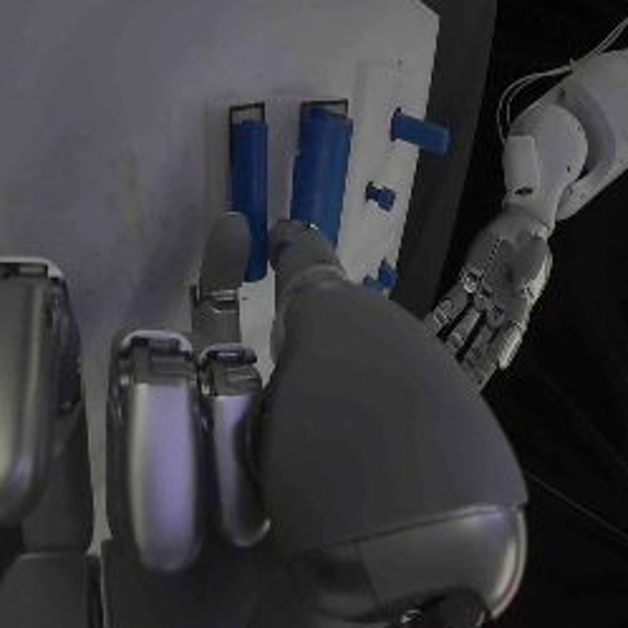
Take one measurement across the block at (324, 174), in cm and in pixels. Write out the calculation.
True size ~ 2.2 cm
Endpoints: (296, 171), (344, 177)
Size in pixels = sqrt((344 - 296)**2 + (177 - 171)**2) = 48 px
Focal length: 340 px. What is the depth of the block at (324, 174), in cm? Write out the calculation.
Depth = focal length * true size / size in pixels = 340 * 2.2 / 48 = 15.6 cm
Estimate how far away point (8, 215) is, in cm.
8.2
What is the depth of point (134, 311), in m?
0.130
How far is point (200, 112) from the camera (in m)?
0.123
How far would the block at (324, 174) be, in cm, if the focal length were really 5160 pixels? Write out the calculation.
Depth = focal length * true size / size in pixels = 5160 * 2.2 / 48 = 236.5 cm
